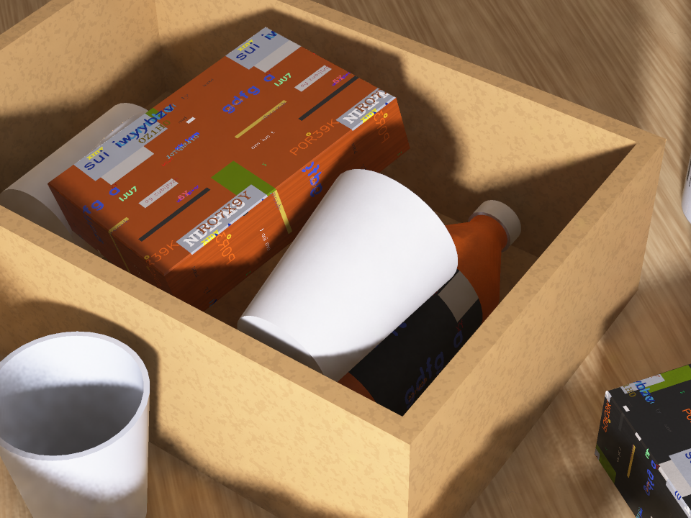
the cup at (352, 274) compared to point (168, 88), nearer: the cup at (352, 274)
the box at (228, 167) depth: 30.3 inches
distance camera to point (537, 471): 30.1 inches
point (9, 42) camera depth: 33.6 inches
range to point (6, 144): 34.9 inches
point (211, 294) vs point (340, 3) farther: point (340, 3)
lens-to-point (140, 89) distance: 38.6 inches
